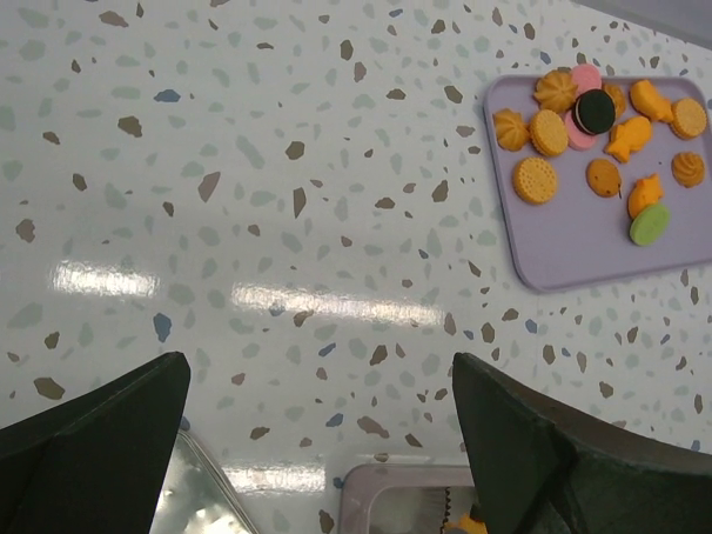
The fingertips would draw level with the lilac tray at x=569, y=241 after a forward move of two hundred sixty-one millimetres.
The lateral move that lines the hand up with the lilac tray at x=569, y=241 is two hundred forty millimetres to the right.
